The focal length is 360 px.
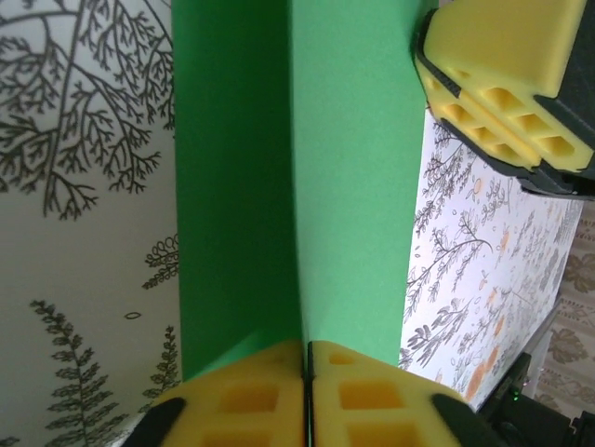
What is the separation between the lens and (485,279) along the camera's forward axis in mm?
261

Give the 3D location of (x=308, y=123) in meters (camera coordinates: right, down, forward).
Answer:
(0.002, -0.026, 0.093)

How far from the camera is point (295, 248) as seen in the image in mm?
101

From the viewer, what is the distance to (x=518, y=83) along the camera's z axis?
0.10m

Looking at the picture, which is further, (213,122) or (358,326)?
(358,326)

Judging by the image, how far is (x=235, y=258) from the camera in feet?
0.30

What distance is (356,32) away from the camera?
3.82 inches

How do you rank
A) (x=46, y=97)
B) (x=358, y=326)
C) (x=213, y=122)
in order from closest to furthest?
(x=46, y=97)
(x=213, y=122)
(x=358, y=326)

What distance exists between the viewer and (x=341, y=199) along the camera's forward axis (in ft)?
0.37

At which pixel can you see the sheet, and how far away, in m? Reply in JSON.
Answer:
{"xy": [353, 185], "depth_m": 0.114}

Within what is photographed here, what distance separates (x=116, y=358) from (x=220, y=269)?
2.9cm

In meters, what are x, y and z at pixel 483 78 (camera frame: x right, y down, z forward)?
(0.052, -0.041, 0.102)

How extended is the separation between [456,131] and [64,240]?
0.447 feet

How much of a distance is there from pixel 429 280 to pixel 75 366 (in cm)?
16.2

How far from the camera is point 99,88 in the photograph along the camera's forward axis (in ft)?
0.21

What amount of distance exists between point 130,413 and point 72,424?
0.039 ft

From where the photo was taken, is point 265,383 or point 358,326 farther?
point 358,326

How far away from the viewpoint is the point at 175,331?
0.283 ft
